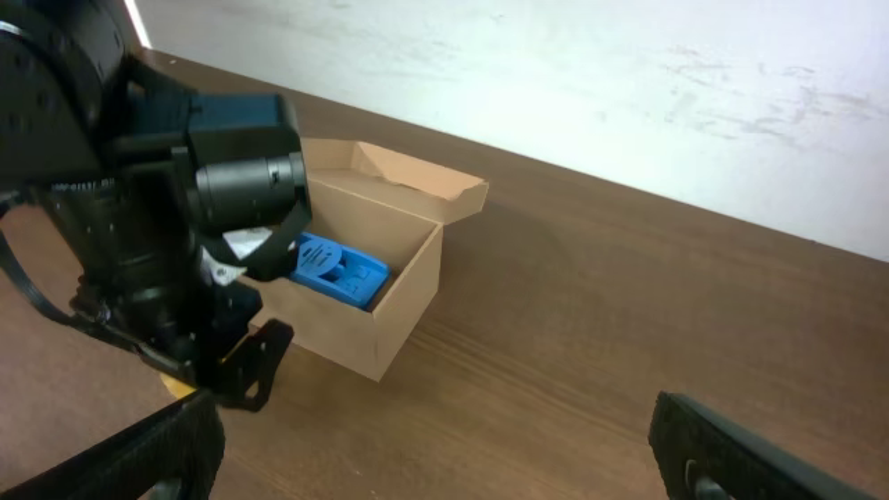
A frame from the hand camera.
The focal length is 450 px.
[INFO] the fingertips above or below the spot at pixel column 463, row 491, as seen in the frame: above
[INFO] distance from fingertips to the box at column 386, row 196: 42.8 cm
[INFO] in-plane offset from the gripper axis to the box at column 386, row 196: left: 6.3 cm / down: 8.7 cm
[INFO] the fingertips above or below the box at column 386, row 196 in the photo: below
